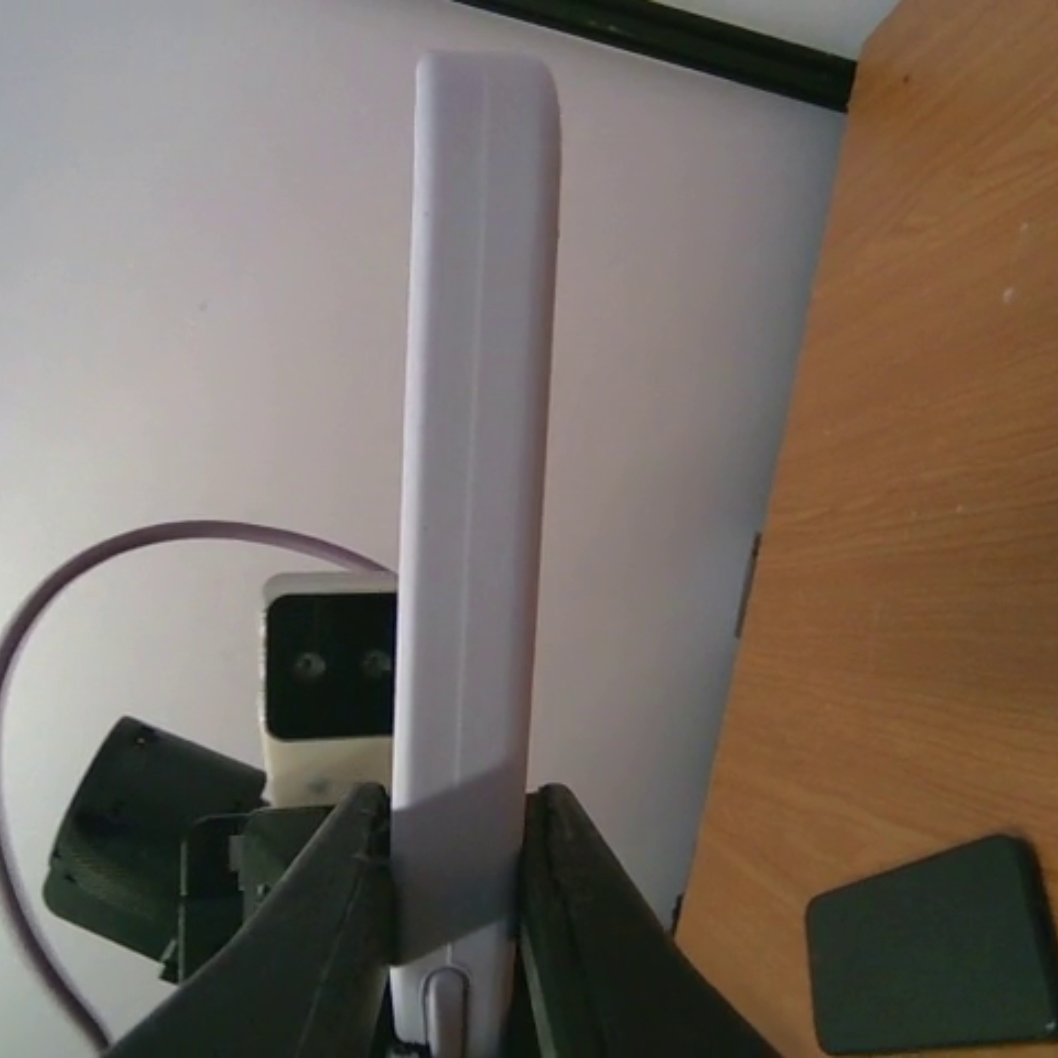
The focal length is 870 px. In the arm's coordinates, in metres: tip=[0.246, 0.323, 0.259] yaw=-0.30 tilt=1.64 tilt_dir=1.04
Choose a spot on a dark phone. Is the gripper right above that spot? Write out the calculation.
Dark phone: at (933, 953)
Where the gripper would land: right of the picture
Offset right in the picture ≈ -0.140 m
Offset up in the picture ≈ 0.217 m
Picture right, in the arm's axes = (cos(yaw), sin(yaw)) = (cos(-0.30), sin(-0.30)) = (0.955, -0.296)
Picture up, in the arm's axes = (-sin(yaw), cos(yaw)) = (0.296, 0.955)
Move = offset right · picture right + offset up · picture up = -0.140 · (0.955, -0.296) + 0.217 · (0.296, 0.955) = (-0.069, 0.249) m
Goal = tip + move = (0.246, 0.323) + (-0.069, 0.249) = (0.177, 0.572) m
Length of the move = √((-0.069)² + 0.249²) = 0.258 m
Lined up (within 0.02 m)? 0.258 ≥ 0.02, so no
